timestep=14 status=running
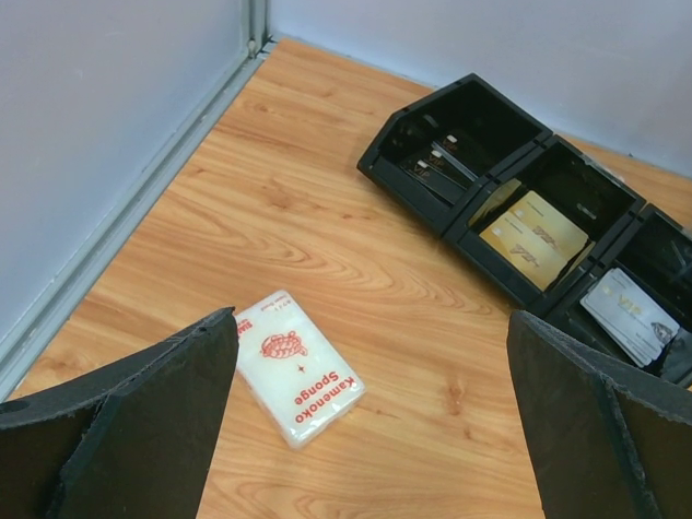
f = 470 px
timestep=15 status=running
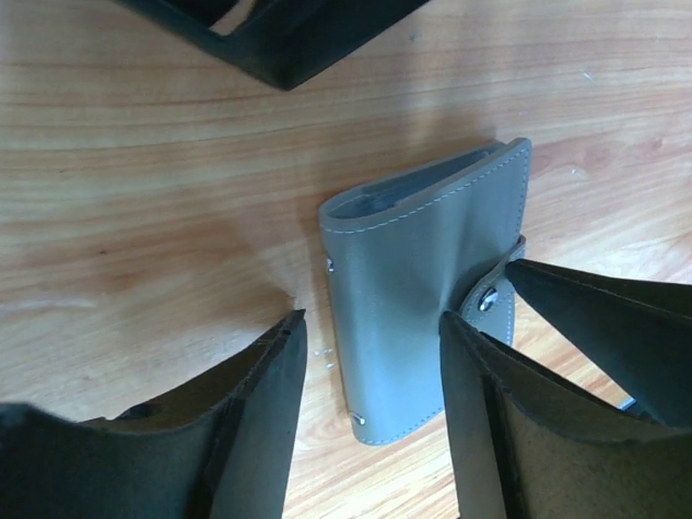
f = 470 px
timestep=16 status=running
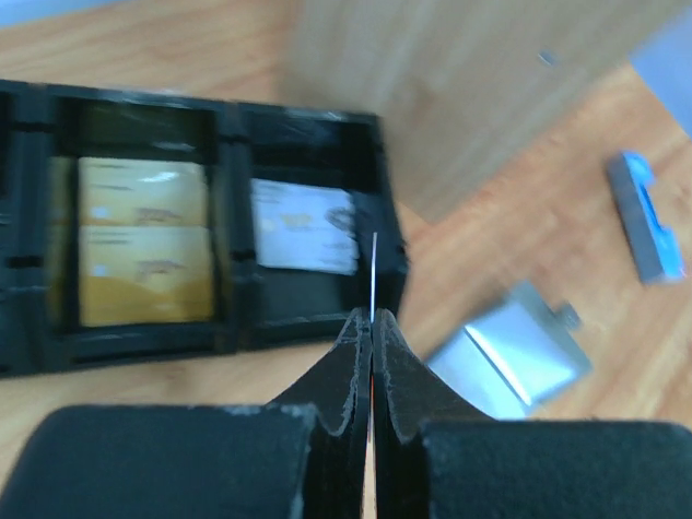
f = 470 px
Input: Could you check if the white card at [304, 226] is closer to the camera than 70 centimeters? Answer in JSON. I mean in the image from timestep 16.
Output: {"result": true}
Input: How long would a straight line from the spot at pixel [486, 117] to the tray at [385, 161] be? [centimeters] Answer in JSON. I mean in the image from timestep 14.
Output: {"result_cm": 15.5}
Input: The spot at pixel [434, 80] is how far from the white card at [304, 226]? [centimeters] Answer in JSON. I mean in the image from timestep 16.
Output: {"result_cm": 15.9}
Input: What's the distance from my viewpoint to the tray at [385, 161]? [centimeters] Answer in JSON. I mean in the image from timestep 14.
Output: {"result_cm": 48.4}
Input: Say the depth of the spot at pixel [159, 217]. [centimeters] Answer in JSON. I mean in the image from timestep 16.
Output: {"result_cm": 38.0}
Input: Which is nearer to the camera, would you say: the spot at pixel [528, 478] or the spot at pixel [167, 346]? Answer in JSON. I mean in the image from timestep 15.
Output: {"result": "spot at pixel [528, 478]"}
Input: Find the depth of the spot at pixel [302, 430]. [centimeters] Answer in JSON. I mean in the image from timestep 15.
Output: {"result_cm": 18.2}
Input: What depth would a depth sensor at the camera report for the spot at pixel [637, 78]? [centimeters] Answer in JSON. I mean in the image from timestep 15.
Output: {"result_cm": 18.4}
